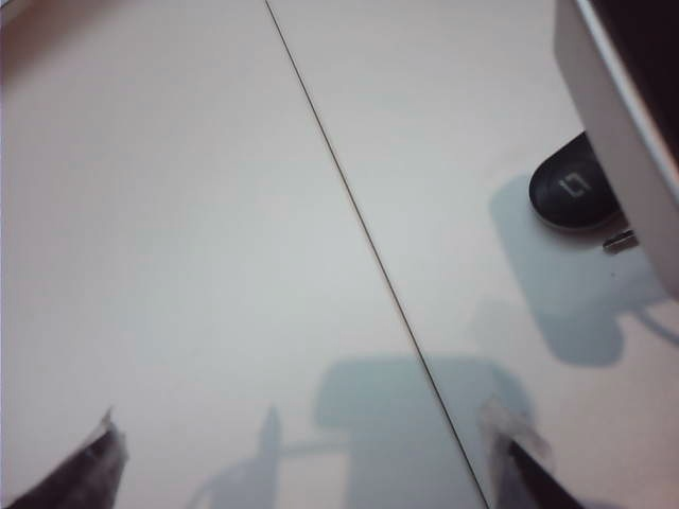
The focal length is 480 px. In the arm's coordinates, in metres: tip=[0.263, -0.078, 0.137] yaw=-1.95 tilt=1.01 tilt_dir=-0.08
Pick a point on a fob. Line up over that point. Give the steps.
Fob: at (574, 192)
Going straight down, the gripper lands at: (442, 468)
Error right in the image ≈ 0.063 m
Error up in the image ≈ 0.098 m
Image right, in the arm's axes = (cos(yaw), sin(yaw)) = (cos(-1.95), sin(-1.95)) = (-0.370, -0.929)
Image up, in the arm's axes = (-sin(yaw), cos(yaw)) = (0.929, -0.370)
Move = error right × image right + error up × image up = 0.063 × (-0.370, -0.929) + 0.098 × (0.929, -0.370) = (0.068, -0.095) m
New position = tip + move = (0.263, -0.078) + (0.068, -0.095) = (0.331, -0.173) m
Length of the move = √(0.068² + (-0.095)²) = 0.117 m
Lined up to begin with (within 0.02 m)? 0.117 ≥ 0.02, so no
